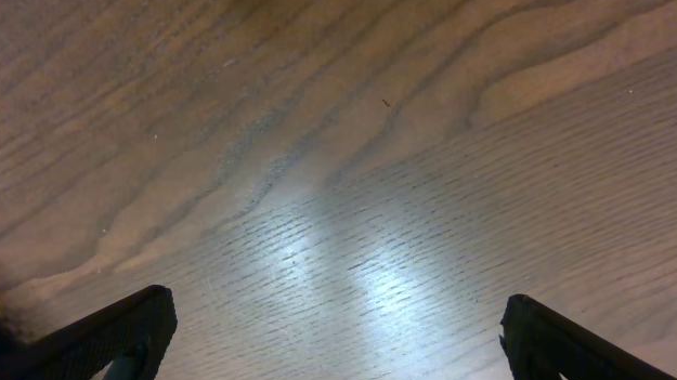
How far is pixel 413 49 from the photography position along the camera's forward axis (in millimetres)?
159

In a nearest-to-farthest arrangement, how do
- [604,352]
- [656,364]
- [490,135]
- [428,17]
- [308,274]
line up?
[604,352], [428,17], [490,135], [308,274], [656,364]

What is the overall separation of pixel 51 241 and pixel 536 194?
10.96 inches

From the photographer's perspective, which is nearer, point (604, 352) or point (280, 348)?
point (604, 352)

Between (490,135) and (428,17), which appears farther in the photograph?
(490,135)

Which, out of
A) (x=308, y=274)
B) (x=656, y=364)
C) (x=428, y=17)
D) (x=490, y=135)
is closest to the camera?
(x=428, y=17)

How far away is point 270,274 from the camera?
211 millimetres

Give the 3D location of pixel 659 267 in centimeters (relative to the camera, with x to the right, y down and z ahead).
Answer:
(18.4, 4.5, 20.1)

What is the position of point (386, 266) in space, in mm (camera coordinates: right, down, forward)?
(28, 45, 206)

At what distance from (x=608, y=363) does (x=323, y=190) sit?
0.141m

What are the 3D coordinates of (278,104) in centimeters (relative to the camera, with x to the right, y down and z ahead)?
(-2.9, -4.2, 17.1)

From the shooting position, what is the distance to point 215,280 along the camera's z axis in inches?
8.44

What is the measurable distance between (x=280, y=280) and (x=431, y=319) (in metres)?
0.098

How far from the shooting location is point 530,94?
16.6 cm

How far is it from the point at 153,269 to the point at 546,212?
22.9 cm

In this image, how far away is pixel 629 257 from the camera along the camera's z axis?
0.199m

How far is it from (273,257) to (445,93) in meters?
0.129

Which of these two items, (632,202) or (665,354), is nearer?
(632,202)

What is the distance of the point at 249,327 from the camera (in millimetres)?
228

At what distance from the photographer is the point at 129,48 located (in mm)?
162

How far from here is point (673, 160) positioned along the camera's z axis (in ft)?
0.579

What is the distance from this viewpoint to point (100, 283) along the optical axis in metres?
0.218

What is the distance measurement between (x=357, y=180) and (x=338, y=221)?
0.027 meters
